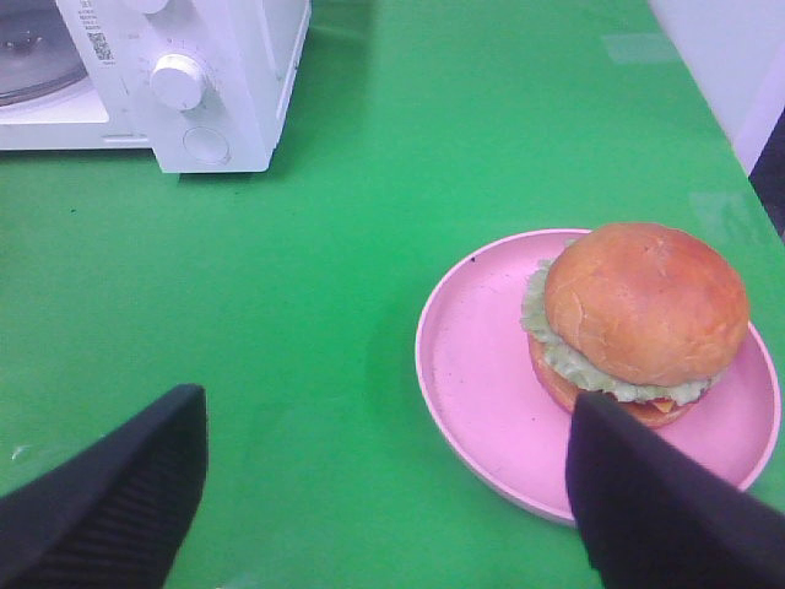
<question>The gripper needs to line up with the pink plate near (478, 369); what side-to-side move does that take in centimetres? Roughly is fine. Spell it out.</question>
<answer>Right: six centimetres</answer>
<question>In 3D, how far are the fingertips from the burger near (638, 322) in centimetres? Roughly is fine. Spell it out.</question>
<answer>Twenty-one centimetres</answer>
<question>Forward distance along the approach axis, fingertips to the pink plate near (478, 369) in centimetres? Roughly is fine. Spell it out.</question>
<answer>Twenty-four centimetres</answer>
